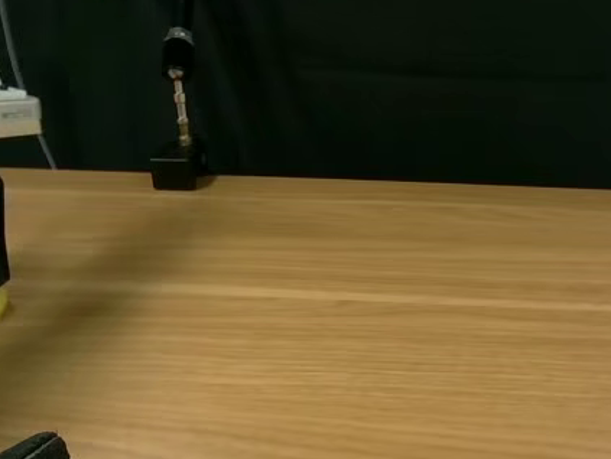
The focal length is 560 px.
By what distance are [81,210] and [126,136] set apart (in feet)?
0.64

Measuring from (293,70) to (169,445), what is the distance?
0.49 m

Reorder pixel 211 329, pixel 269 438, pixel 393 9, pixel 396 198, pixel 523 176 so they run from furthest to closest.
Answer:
pixel 523 176 > pixel 393 9 > pixel 396 198 > pixel 211 329 > pixel 269 438

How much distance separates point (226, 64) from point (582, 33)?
405 mm

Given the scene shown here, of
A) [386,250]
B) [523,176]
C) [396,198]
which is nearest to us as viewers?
[386,250]

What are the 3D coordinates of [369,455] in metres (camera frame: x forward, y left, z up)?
(0.285, -0.033, -0.118)

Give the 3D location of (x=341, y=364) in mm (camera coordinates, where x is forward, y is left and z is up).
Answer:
(351, -23, -86)

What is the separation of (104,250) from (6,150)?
1.268ft

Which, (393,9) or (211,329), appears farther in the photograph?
(393,9)

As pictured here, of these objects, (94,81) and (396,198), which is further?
(94,81)

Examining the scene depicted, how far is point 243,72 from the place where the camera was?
0.69 metres

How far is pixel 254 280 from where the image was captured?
442 millimetres

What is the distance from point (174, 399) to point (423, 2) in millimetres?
500

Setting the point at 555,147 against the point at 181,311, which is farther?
the point at 555,147

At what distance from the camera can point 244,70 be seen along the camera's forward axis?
27.00 inches

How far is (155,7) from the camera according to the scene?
665mm

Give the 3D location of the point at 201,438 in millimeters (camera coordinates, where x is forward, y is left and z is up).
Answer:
(300, 56, -113)

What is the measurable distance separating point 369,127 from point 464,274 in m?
0.30

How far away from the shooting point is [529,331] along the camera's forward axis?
0.38 meters

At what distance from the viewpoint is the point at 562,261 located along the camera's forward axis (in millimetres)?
457

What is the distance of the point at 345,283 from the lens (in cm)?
43.5

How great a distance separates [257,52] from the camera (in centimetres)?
67.4

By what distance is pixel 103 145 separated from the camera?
0.75 metres
